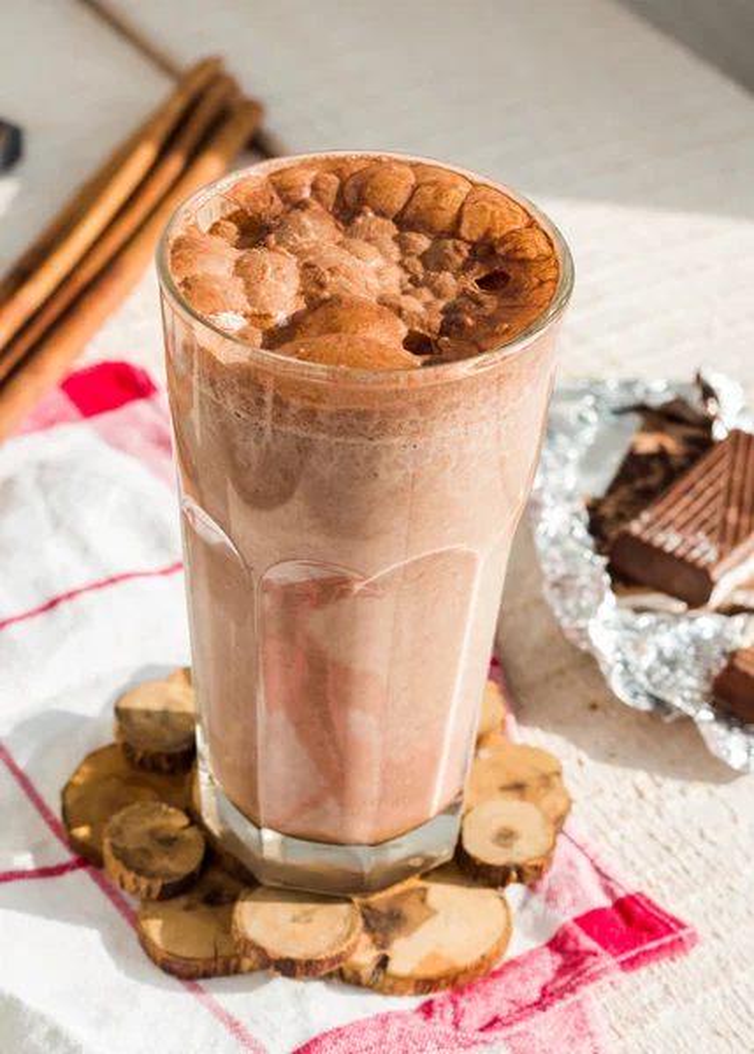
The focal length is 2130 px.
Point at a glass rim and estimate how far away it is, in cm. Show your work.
Position in the image: (362, 371)
Opposite edges: (155, 259), (566, 304)
Apparent size = √((566 - 155)² + (304 - 259)²) = 413 px
Physical size ≈ 7.8 cm
Depth = focal length × physical size / apparent size = 2130 × 7.8 / 413 = 40.2 cm
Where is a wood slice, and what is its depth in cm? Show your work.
Position in the image: (429, 935)
Opposite edges: (338, 972), (508, 909)
Apparent size = √((508 - 338)² + (972 - 909)²) = 181 px
Physical size ≈ 4.1 cm
Depth = focal length × physical size / apparent size = 2130 × 4.1 / 181 = 48.2 cm
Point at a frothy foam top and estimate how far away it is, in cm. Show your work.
Position in the image: (366, 262)
Opposite edges: (169, 252), (556, 269)
Apparent size = √((556 - 169)² + (269 - 252)²) = 387 px
Physical size ≈ 7.8 cm
Depth = focal length × physical size / apparent size = 2130 × 7.8 / 387 = 42.9 cm
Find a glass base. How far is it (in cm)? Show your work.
Position in the image: (326, 856)
Opposite edges: (206, 824), (442, 863)
Apparent size = √((442 - 206)² + (863 - 824)²) = 239 px
Physical size ≈ 5.5 cm
Depth = focal length × physical size / apparent size = 2130 × 5.5 / 239 = 49.0 cm
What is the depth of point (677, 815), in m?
0.528
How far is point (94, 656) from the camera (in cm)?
54.9
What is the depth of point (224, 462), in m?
0.425
